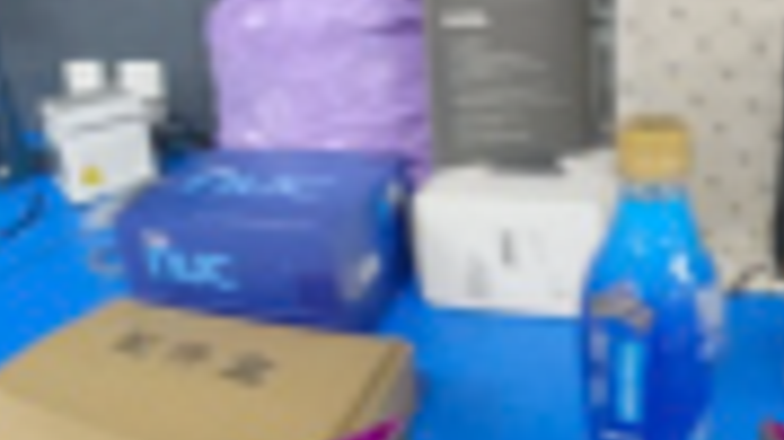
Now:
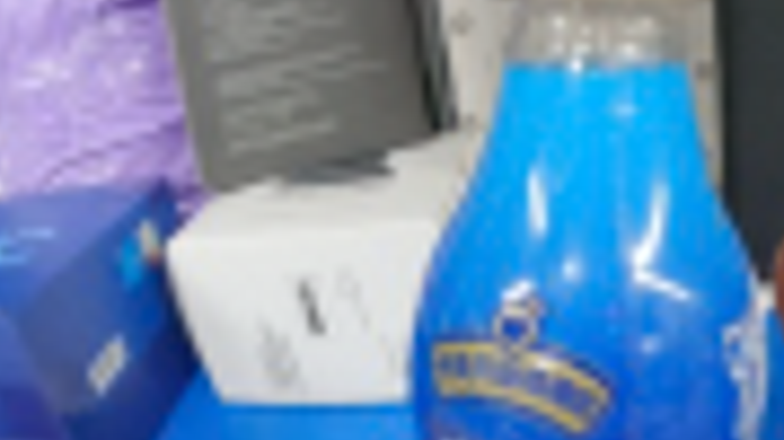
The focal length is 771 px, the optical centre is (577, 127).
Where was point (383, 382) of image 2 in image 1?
[547, 299]
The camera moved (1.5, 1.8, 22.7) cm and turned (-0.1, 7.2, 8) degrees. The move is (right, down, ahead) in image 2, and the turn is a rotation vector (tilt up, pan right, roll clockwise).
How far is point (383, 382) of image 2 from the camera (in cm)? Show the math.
Match in image 1: (547, 299)
Lens distortion: too large to triangulate
Depth ≈ 35.3 cm
